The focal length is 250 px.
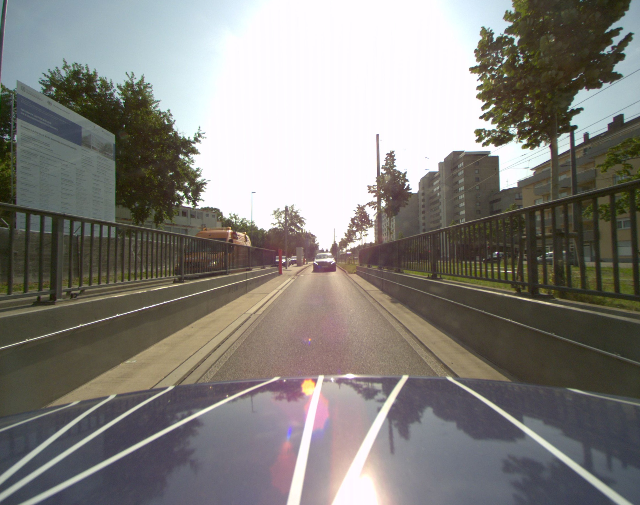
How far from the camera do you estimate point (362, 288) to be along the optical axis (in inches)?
392

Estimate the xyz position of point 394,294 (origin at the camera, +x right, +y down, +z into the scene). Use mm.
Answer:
(2223, 1254, 7324)

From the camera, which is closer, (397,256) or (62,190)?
(397,256)

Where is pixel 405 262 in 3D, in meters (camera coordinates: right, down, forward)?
(2.38, 0.29, 6.88)

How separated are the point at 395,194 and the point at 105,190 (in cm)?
1737

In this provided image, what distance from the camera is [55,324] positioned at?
2610 millimetres

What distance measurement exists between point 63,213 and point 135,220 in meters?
16.1

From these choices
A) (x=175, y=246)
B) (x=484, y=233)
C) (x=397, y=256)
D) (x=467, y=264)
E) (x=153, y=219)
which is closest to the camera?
(x=484, y=233)

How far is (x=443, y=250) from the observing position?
15.6ft

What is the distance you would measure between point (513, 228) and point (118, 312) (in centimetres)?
518

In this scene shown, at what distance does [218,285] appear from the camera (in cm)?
659

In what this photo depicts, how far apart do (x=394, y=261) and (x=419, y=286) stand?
2.75 metres

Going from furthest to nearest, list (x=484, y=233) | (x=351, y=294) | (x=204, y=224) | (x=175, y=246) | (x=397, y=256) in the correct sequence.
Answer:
(x=204, y=224) → (x=351, y=294) → (x=397, y=256) → (x=175, y=246) → (x=484, y=233)

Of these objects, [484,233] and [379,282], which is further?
[379,282]

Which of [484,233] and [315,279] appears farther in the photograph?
[315,279]

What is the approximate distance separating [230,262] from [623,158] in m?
41.3

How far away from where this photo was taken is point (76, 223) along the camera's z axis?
44.6ft

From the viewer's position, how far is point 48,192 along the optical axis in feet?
40.3

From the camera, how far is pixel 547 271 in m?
2.55

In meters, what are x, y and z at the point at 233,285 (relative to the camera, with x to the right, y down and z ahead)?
(-2.68, 1.02, 7.84)

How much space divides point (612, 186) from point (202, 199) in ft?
152

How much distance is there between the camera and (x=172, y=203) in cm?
2489

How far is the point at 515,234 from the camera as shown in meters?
2.97
